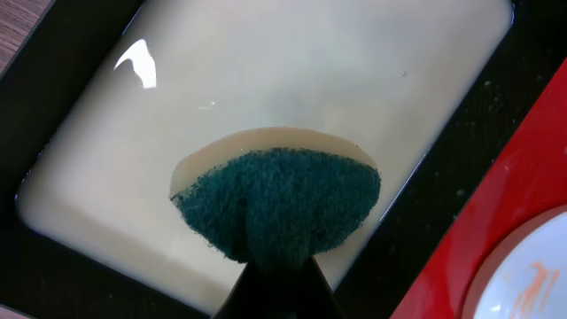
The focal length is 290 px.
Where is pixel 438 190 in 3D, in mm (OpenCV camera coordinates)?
(83, 16, 154)

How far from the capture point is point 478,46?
0.17 m

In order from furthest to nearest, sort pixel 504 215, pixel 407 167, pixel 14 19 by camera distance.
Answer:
pixel 504 215 → pixel 407 167 → pixel 14 19

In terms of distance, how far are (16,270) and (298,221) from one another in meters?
0.12

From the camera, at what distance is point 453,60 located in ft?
0.56

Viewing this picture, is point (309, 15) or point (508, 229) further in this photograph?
point (508, 229)

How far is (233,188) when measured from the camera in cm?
8.4

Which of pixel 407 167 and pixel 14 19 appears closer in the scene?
pixel 14 19

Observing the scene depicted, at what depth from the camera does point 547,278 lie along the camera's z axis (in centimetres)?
20.7

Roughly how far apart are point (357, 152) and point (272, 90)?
60 millimetres

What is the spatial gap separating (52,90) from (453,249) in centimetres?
23.8

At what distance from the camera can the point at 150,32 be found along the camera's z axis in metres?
0.14

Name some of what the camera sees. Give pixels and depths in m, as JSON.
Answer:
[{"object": "fuzzy green sponge", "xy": [279, 208], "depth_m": 0.083}, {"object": "cream tray", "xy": [267, 81], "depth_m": 0.151}]

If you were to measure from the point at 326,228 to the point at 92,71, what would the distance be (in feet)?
0.41

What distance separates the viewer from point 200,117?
0.483 ft

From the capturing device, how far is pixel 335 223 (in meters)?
0.09

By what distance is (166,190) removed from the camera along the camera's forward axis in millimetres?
149

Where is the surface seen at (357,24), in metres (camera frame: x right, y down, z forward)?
(0.040, -0.074, 0.156)
